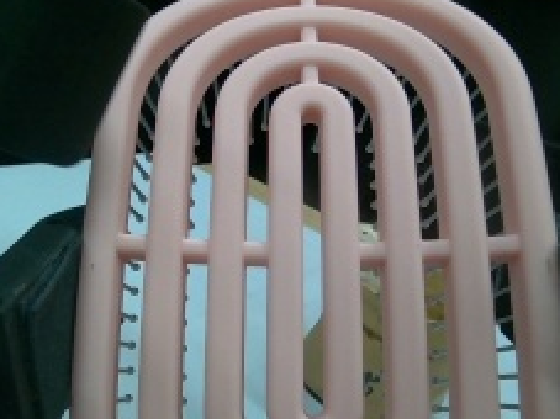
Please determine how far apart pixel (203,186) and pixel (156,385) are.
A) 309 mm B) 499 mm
B
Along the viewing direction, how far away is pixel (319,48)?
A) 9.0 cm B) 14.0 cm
A
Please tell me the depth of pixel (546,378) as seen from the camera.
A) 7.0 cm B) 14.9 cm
A
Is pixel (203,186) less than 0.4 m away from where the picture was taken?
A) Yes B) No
B
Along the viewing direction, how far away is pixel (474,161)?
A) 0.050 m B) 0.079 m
B
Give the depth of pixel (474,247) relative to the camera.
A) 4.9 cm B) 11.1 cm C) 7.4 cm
C
